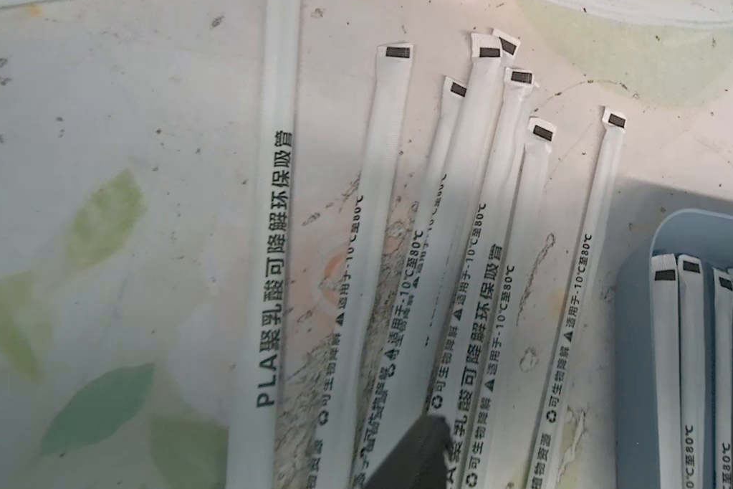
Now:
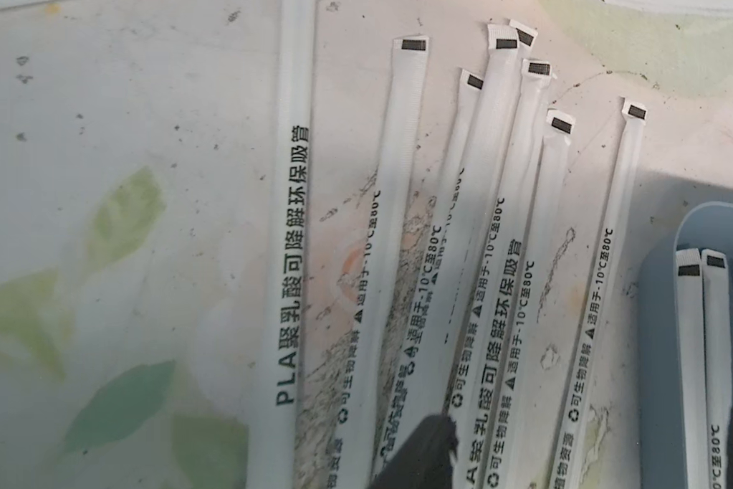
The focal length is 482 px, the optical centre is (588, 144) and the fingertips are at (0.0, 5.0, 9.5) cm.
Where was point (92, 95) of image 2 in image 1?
[72, 97]
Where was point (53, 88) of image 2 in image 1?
[32, 90]
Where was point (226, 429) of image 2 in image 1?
[205, 431]
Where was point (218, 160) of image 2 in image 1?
[200, 164]
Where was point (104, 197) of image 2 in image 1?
[83, 200]
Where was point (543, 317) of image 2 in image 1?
[522, 321]
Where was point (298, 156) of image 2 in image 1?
[281, 161]
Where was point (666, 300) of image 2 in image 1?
[643, 304]
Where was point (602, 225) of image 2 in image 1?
[581, 231]
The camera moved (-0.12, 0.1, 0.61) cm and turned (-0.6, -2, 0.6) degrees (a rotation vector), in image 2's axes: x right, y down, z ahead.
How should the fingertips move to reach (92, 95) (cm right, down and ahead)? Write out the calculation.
Match in image 1: (72, 97)
Lens distortion: small
Without the rotation = (72, 97) rotated by (0.6, 2, -0.6) degrees = (106, 99)
Shift in x = 106 − 92 = 14 px
Pixels from centre = 106 − 588 = -482 px
Depth = (focal length × move right − pixels from centre × move ahead) ÷ shift = (482 × (-0.12) − (-482) × 0.61) ÷ 14 = (-57.84 − (-294.02)) ÷ 14 = 236.18 ÷ 14 = 16.9 cm
Right of the camera = (x − centre x) × depth ÷ focal length = (92 − 588) × 16.9 ÷ 482 = -17.4 cm
Down from the camera = (y − centre y) × depth ÷ focal length = (95 − 144) × 16.9 ÷ 482 = -1.7 cm
From the fingertips = (right, down, depth) − fingertips = (-17.4, -1.7, 16.9) − (0.0, 5.0, 9.5) = (-17.4, -6.7, 7.4) cm
If I closed now, would that point be between the fingertips? no
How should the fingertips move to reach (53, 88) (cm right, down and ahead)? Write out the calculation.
Match in image 1: (32, 90)
Lens distortion: small
Without the rotation = (32, 90) rotated by (0.6, 2, -0.6) degrees = (69, 93)
Shift in x = 69 − 53 = 16 px
Pixels from centre = 69 − 588 = -519 px
Depth = (focal length × move right − pixels from centre × move ahead) ÷ shift = (482 × (-0.12) − (-519) × 0.61) ÷ 16 = (-57.84 − (-316.59)) ÷ 16 = 258.75 ÷ 16 = 16.2 cm
Right of the camera = (x − centre x) × depth ÷ focal length = (53 − 588) × 16.2 ÷ 482 = -18.0 cm
Down from the camera = (y − centre y) × depth ÷ focal length = (88 − 144) × 16.2 ÷ 482 = -1.9 cm
From the fingertips = (right, down, depth) − fingertips = (-18.0, -1.9, 16.2) − (0.0, 5.0, 9.5) = (-18.0, -6.9, 6.7) cm
If I closed now, would that point be between the fingertips? no
